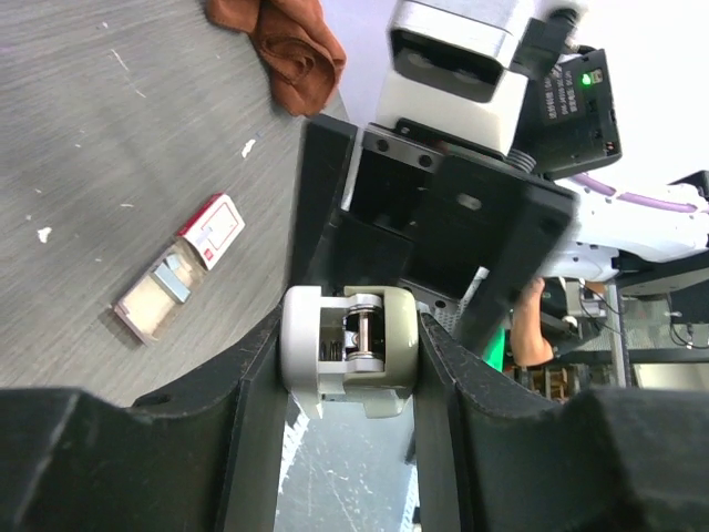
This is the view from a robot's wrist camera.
Which one is more in the foreground, the spot at <27, 28> or the spot at <327, 59>?
=> spot at <27, 28>
How far does the spot at <57, 103> lie from the point of view of this shot? (in mm)
=> 285
what is distance of the spot at <67, 359> to the camera
(in mm)
=> 273
Need depth of the spot at <70, 112> from the camera. (in mm)
=> 293
Tell me the distance between the spot at <67, 359> and the spot at <27, 28>. (in mm)
=> 212
What's the camera's distance to the spot at <238, 134>? (in mm)
=> 451
